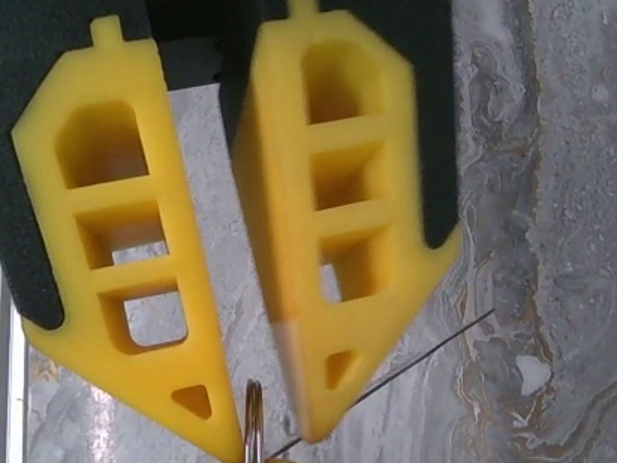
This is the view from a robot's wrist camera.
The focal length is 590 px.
Q: I need the actual distance from the point at (336,258) to the point at (334,349), not the on-screen one.
A: approximately 0.019 meters
Q: How far away from the viewer does the point at (423,379) sit?
A: approximately 0.330 meters
Q: Is it more than 0.062 meters from the camera to the point at (334,349)? (yes/no)
A: yes
Q: Determine whether the point at (50,81) is positioned at a distance of less than 0.1 meters from the camera. (yes/no)
A: yes
Q: From where the camera sits, does the point at (355,20) lie nearer than the point at (565,48)? (yes/no)
A: yes
Q: Determine whether the point at (336,258) is located at a distance greater than 0.2 meters from the camera. (yes/no)
A: no
Q: Let me know the depth of the point at (68,283).
A: approximately 0.074 meters
